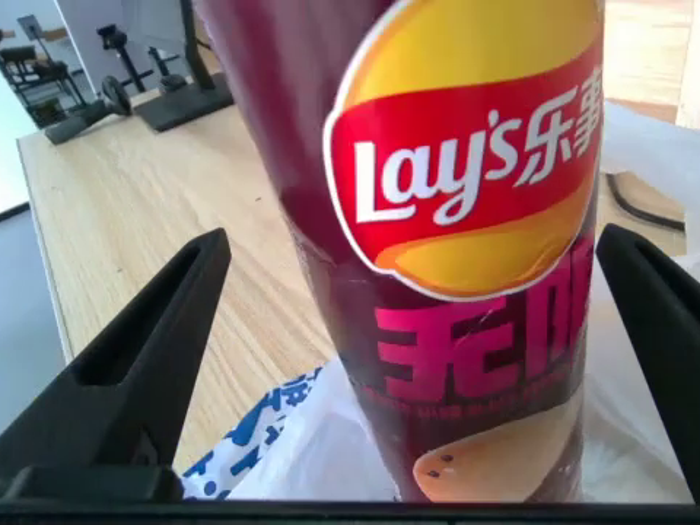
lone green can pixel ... Not in view.
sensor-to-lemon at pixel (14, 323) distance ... Lemon not found.
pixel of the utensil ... Not in this picture.
distance between the spot at pixel (499, 201) and the can at pixel (457, 174) ... 0.9 cm.
